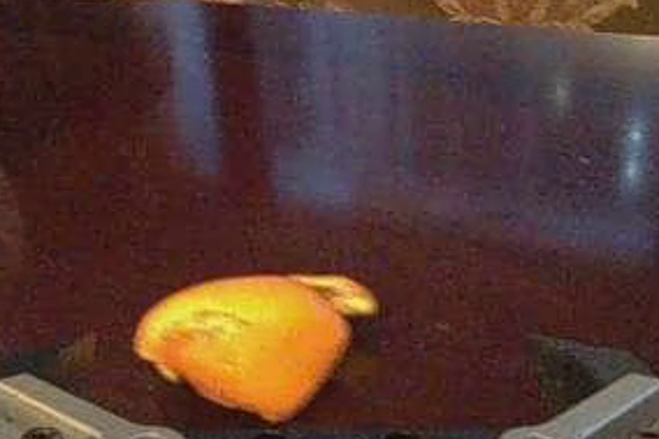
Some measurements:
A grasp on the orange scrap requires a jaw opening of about 1.7 inches.
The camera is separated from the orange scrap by 8.4 inches.
